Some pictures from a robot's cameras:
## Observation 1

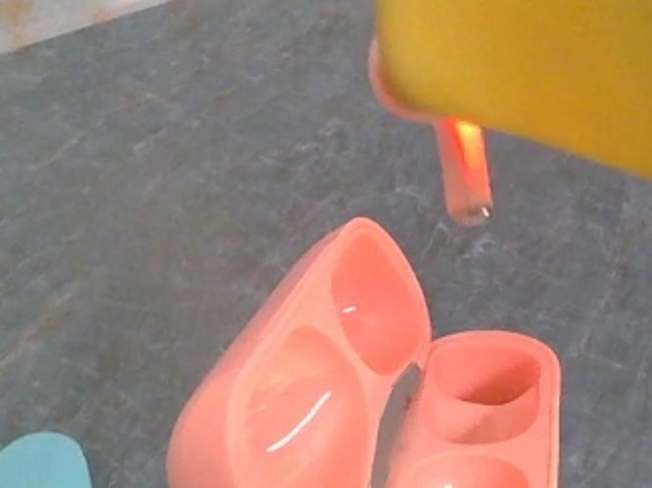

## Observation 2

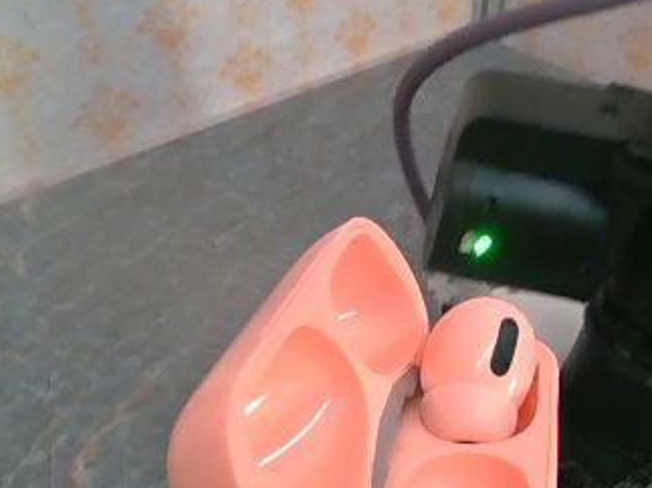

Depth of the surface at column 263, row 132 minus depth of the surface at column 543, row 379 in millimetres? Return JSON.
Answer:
{"result_mm": 651}
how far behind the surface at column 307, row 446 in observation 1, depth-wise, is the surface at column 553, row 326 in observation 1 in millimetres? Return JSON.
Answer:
{"result_mm": 401}
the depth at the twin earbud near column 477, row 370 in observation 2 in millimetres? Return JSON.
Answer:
{"result_mm": 94}
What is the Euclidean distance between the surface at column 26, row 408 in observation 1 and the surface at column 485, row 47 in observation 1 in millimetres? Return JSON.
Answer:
{"result_mm": 394}
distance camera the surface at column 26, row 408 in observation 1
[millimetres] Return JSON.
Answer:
{"result_mm": 418}
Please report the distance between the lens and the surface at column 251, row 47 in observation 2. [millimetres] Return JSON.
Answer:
{"result_mm": 773}
